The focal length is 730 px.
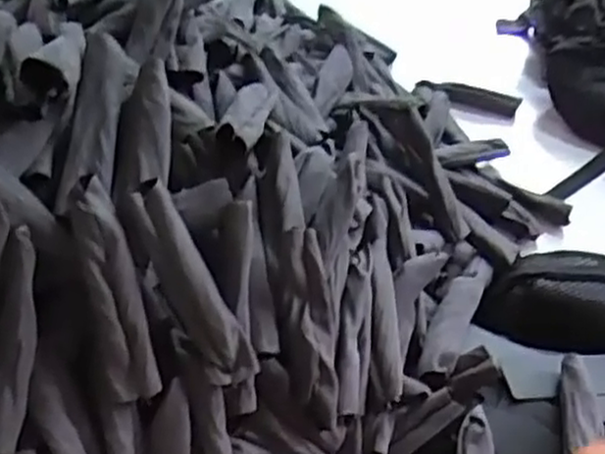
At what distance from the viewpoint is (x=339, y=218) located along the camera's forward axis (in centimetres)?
59.8

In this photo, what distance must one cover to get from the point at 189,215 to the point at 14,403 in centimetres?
17.5

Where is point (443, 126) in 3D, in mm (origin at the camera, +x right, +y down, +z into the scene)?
(185, -128, 981)

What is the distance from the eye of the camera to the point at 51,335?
477 mm

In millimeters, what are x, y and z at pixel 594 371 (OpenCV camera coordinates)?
(267, 132, 658)

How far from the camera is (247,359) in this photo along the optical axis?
0.505 m

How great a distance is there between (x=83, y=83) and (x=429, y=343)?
14.27 inches

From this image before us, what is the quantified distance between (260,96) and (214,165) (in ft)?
0.330

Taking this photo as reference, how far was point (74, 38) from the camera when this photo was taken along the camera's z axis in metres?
0.556

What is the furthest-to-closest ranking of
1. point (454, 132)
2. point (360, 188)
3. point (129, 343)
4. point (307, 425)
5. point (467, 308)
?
point (454, 132), point (467, 308), point (360, 188), point (307, 425), point (129, 343)

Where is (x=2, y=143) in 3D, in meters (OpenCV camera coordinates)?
(-0.203, -0.055, 0.502)

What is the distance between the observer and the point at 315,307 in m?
0.550

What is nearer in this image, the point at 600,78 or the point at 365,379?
the point at 365,379

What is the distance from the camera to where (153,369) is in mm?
494

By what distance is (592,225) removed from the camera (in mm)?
901

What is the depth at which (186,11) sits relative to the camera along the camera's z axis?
69.5 cm

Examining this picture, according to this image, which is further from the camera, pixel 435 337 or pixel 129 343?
pixel 435 337

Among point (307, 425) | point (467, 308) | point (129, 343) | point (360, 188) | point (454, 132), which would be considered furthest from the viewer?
point (454, 132)

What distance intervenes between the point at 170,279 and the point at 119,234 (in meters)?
0.045

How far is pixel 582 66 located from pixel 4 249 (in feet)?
2.854

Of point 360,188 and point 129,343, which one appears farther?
point 360,188

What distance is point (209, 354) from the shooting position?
1.654ft

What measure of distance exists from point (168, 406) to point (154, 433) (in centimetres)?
2.1
